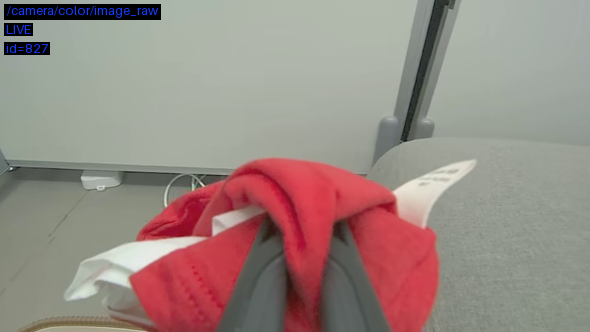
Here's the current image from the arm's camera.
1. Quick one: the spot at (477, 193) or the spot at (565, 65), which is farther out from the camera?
the spot at (565, 65)
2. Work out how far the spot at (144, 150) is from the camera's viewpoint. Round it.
0.82 m
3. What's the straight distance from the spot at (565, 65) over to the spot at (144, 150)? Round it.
0.91 m
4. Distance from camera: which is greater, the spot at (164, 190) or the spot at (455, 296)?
the spot at (164, 190)
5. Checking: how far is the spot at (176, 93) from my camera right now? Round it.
0.73 m
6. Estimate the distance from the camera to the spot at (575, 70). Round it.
0.65 m
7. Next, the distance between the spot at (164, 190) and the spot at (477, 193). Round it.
0.75 m
